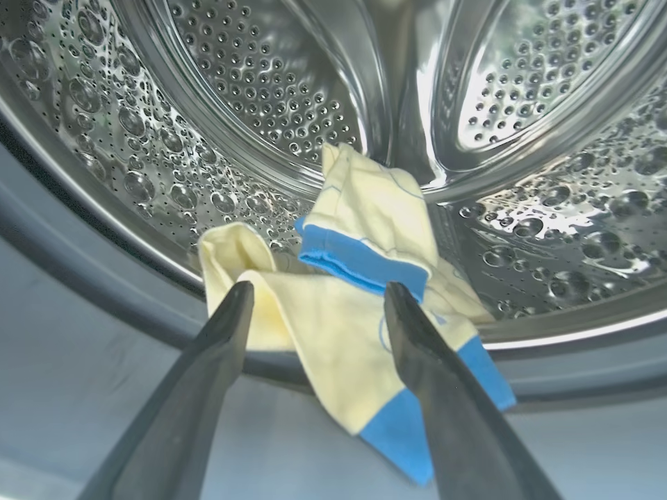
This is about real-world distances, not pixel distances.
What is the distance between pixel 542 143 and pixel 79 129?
0.40 metres

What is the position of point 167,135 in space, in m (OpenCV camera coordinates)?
(-0.148, -0.103, 0.296)

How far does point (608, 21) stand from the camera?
28.5 centimetres

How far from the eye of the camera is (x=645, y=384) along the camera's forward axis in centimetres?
13.7

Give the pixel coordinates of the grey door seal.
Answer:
[14,222]

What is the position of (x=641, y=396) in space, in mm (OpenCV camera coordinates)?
(120, 57, 135)

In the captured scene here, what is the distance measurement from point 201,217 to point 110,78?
129 mm

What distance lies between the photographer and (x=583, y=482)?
120 mm

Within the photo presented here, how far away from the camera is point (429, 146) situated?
1.216ft

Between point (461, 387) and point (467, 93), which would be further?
point (467, 93)

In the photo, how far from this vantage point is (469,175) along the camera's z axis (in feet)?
1.21

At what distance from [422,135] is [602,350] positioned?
0.899 ft

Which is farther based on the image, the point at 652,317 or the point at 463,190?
the point at 463,190

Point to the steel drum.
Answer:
(264, 83)

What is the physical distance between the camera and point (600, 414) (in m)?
0.14

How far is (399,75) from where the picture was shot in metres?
0.33

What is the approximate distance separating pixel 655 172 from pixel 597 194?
0.04 meters

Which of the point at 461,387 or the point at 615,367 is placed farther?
the point at 615,367

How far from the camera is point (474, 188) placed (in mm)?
370
